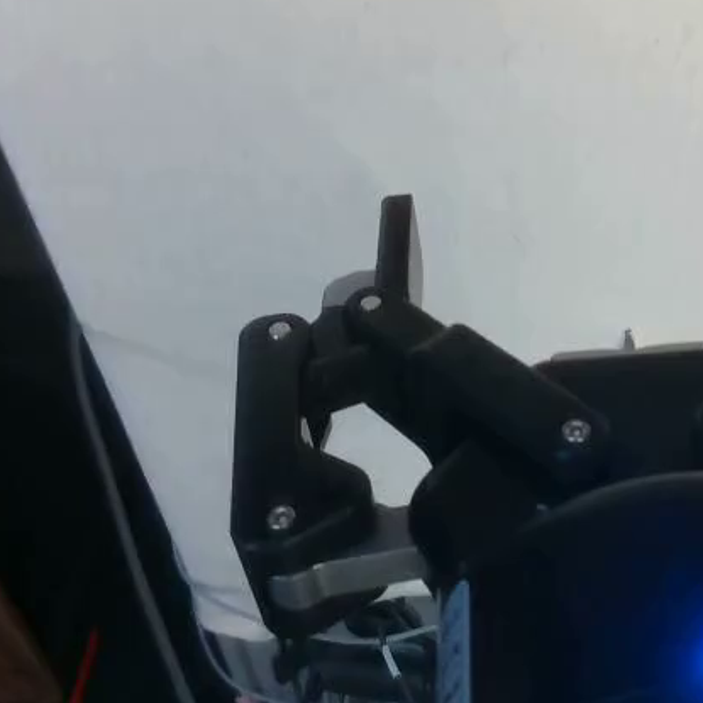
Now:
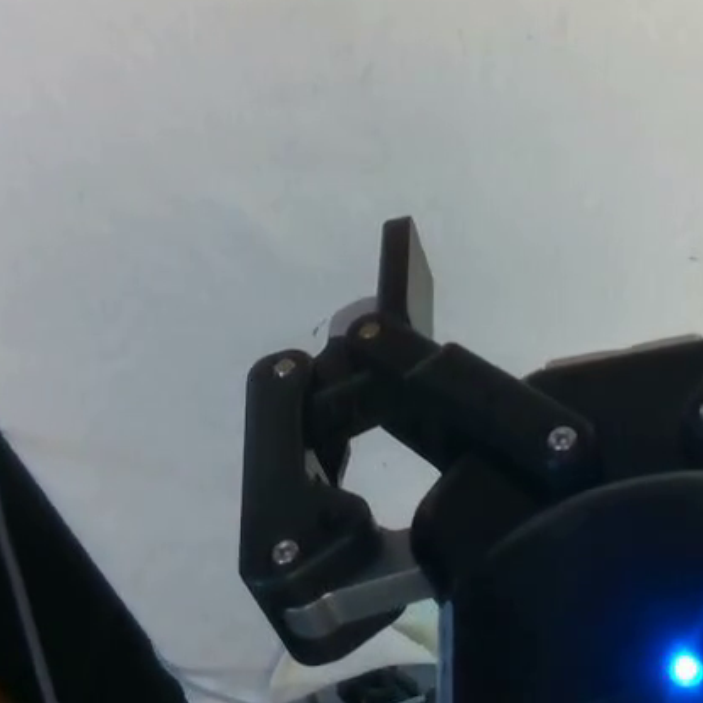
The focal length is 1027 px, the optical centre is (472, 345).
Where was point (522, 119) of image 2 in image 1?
[634, 110]
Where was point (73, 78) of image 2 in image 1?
[243, 27]
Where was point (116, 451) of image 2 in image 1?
[194, 371]
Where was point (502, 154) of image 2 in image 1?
[609, 140]
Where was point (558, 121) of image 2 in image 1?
[664, 116]
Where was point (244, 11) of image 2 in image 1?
out of view
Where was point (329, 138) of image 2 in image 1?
[460, 107]
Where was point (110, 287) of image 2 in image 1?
[228, 219]
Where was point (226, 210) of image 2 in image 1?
[351, 161]
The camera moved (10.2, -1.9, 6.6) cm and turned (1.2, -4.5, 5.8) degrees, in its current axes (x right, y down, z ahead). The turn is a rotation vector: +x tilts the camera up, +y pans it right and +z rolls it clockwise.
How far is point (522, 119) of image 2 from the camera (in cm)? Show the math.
Match in image 1: (634, 110)
Lens distortion: small
Without the rotation = (634, 110) rotated by (-1.2, 4.5, -5.8) degrees = (693, 110)
Disparity in x = 693 - 522 = 171 px
Pixels from centre = 693 - 472 = 221 px
Depth = (focal length * move right - pixels from centre * move ahead) / disparity = (1027 * 10.2 - 221 * 6.6) / 171 = (10475.4 - 1458.6) / 171 = 9016.8 / 171 = 52.7 cm
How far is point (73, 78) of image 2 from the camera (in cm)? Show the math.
Match in image 1: (243, 27)
Lens distortion: small
Without the rotation = (243, 27) rotated by (-1.2, 4.5, -5.8) degrees = (298, 75)
Disparity in x = 298 - 73 = 225 px
Pixels from centre = 298 - 472 = -174 px
Depth = (focal length * move right - pixels from centre * move ahead) / disparity = (1027 * 10.2 - (-174) * 6.6) / 225 = (10475.4 - (-1148.4)) / 225 = 11623.8 / 225 = 51.7 cm
